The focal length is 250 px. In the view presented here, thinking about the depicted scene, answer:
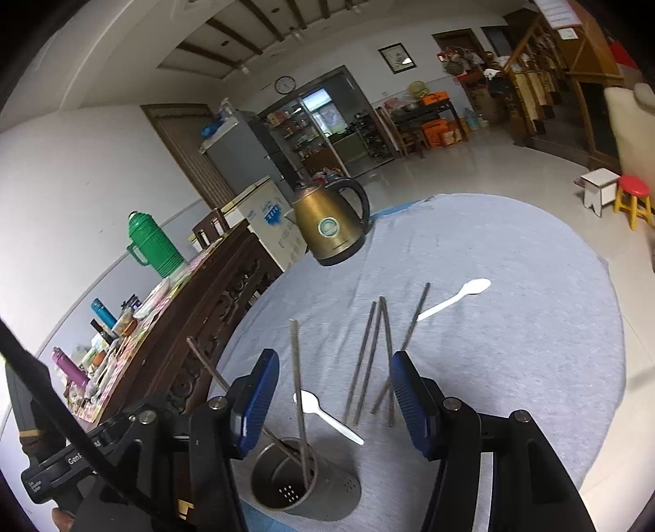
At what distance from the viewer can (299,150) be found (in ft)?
13.54

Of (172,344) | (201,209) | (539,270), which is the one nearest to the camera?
(539,270)

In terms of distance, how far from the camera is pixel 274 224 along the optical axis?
84.58 inches

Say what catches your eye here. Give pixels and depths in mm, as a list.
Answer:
- bronze kettle [331,225]: 629 mm
- metal utensil cup [297,479]: 211 mm

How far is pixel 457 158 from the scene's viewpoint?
8.549ft

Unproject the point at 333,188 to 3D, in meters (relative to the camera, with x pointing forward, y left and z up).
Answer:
(0.632, -0.005, 0.266)

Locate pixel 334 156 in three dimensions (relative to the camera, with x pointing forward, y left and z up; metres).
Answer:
(4.078, -0.048, 2.374)

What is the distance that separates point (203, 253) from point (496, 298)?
98.0 cm

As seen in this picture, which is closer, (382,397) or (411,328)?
(382,397)

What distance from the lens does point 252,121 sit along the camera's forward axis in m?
2.49

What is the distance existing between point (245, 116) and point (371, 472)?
3276mm

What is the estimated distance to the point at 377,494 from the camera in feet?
0.69

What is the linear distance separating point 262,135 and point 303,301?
284.7cm

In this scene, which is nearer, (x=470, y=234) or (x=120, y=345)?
(x=470, y=234)

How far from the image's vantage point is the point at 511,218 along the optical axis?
42.4cm

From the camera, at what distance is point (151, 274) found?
1472 mm

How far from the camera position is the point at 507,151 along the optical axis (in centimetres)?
207.9

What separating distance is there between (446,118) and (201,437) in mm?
4704
